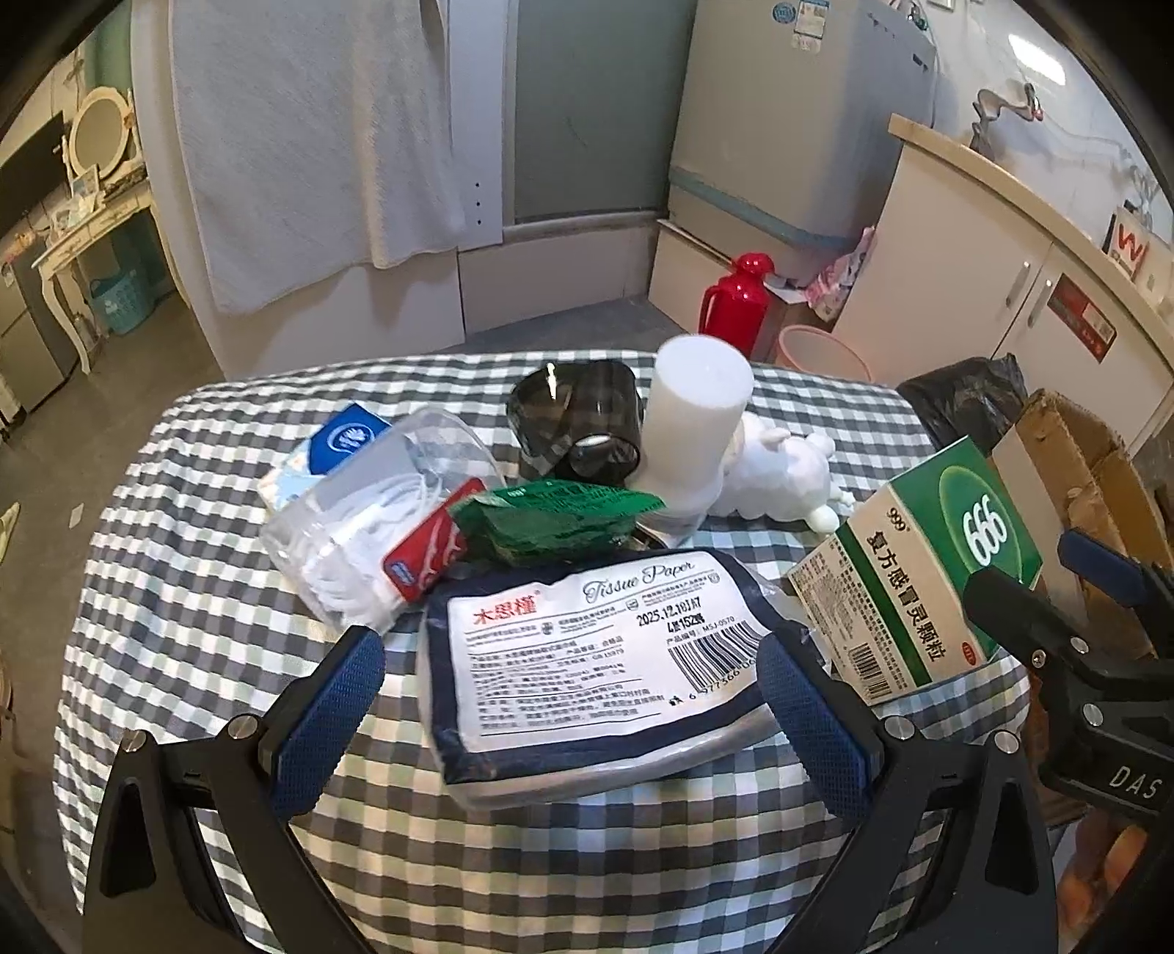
> Can I get the width of the white cylinder at (703, 382)?
2.9 cm
> Give the true size of the green sachet along its longest axis.
7.0 cm
> Which one is deeper in the image, the white cylinder at (703, 382) or the green sachet?
the green sachet
> What's the length of the vector from the white cylinder at (703, 382) to the green sachet at (544, 521)?
6.7 cm
